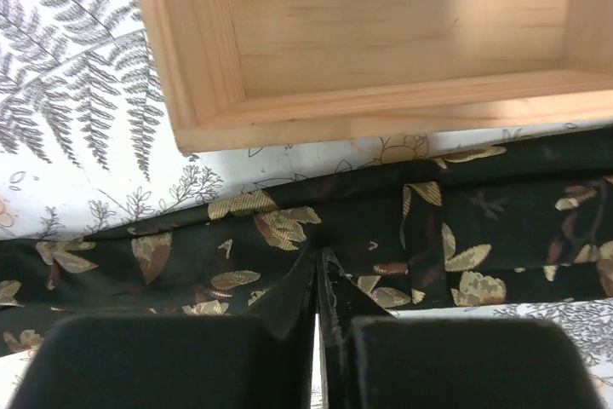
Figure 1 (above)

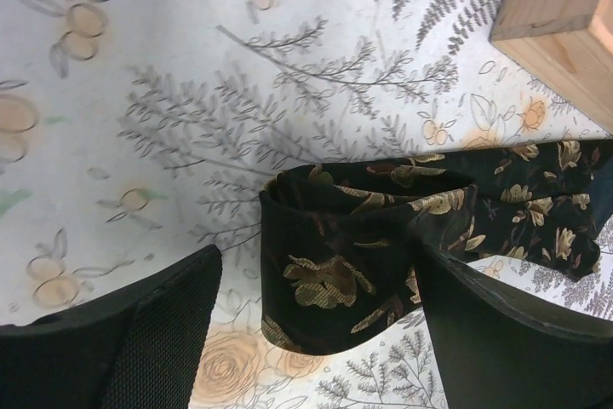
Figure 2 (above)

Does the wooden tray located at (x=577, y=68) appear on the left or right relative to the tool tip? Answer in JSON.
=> {"answer": "right"}
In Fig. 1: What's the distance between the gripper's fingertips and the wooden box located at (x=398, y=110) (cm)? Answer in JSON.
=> {"answer_cm": 7.8}
